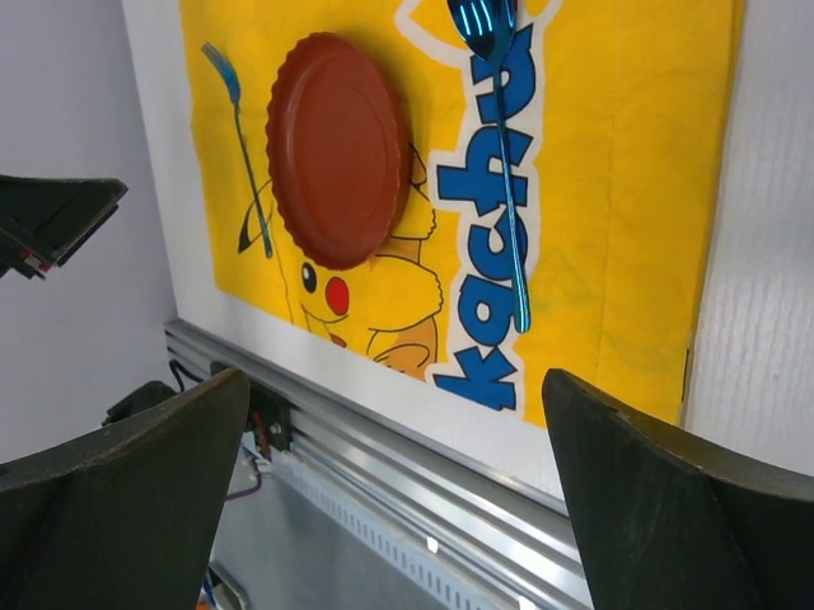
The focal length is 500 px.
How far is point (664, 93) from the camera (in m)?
0.219
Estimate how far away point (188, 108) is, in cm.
58.1
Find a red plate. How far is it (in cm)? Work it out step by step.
Position in the image: (340, 158)
Endpoints: (338, 36), (338, 268)
Size in the image = 268 - 36 = 232 px
Physical size ≈ 17.1 cm
Distance from the camera = focal length · physical size / size in the image = 500 · 17.1 / 232 = 36.9 cm
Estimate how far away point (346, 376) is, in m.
0.466
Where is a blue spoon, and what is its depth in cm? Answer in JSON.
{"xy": [485, 22], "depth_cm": 26.7}
